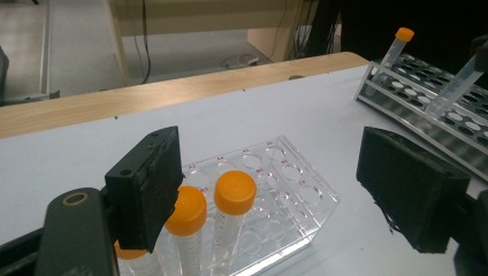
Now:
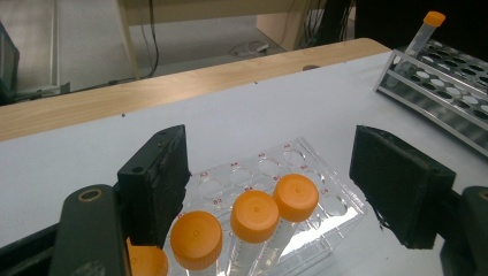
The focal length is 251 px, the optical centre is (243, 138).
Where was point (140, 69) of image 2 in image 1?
[132, 79]
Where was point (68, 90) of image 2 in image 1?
[58, 97]
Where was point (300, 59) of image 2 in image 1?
[287, 69]
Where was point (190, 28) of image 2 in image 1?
[182, 40]
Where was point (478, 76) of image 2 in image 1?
[444, 86]
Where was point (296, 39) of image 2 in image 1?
[285, 53]
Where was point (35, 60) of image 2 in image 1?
[24, 68]
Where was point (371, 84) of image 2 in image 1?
[351, 93]
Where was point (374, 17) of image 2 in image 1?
[359, 34]
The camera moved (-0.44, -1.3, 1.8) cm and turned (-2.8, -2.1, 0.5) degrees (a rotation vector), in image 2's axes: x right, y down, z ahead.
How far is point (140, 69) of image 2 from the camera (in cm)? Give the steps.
Same point in image 1: (132, 79)
Lens distortion: small
Corrected for the turn = (132, 79) rotated by (2.8, 2.1, -0.5) degrees = (141, 68)
Disparity in x = 141 − 140 = 1 px, too small to triangulate
Estimated depth ≈ 157.9 cm
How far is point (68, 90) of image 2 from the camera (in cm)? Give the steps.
Same point in image 1: (58, 97)
Lens distortion: small
Corrected for the turn = (58, 97) rotated by (2.8, 2.1, -0.5) degrees = (70, 87)
Disparity in y = 87 − 90 = -3 px, too small to triangulate
Estimated depth ≈ 142.4 cm
